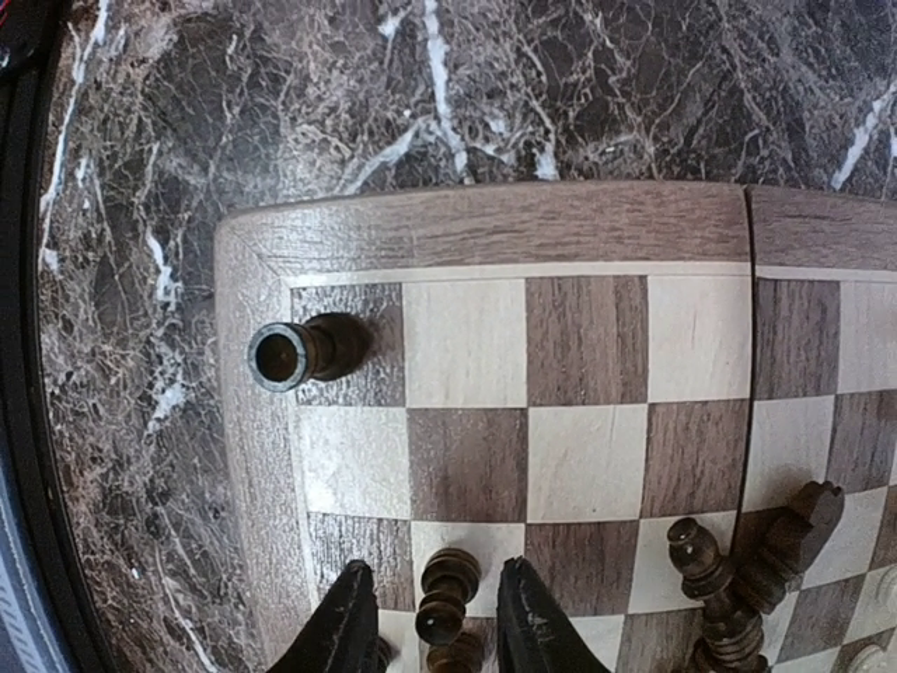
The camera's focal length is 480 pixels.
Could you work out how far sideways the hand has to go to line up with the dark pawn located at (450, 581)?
Right: 0.3 cm
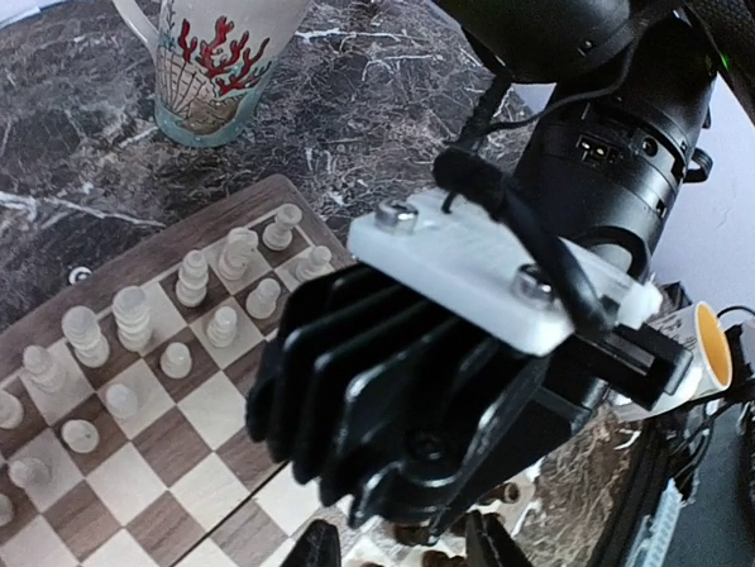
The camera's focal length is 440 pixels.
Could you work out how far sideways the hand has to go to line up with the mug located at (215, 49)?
Left: 10.2 cm
